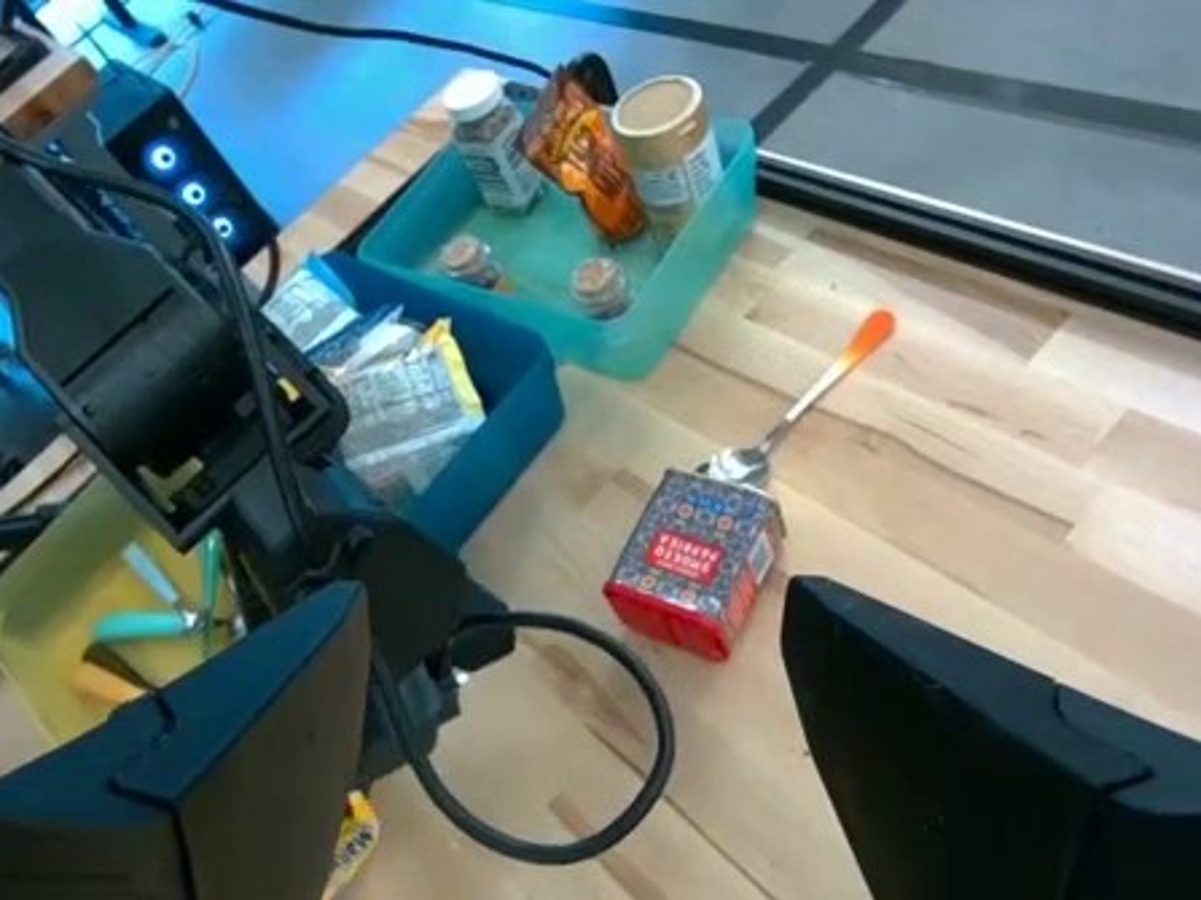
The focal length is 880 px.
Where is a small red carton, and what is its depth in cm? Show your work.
Location: (705, 546)
Edges: (658, 638), (735, 484)
Size in the image = √((735 − 658)² + (638 − 484)²) = 172 px
Actual size ≈ 8.9 cm
Distance from the camera = focal length × actual size / size in the image = 880 × 8.9 / 172 = 45.5 cm
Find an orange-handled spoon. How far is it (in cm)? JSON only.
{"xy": [740, 466], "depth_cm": 50.2}
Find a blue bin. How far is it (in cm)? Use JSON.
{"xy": [511, 366], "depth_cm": 57.7}
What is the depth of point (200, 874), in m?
0.062
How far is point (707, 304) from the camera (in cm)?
59.4
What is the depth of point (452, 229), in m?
0.738
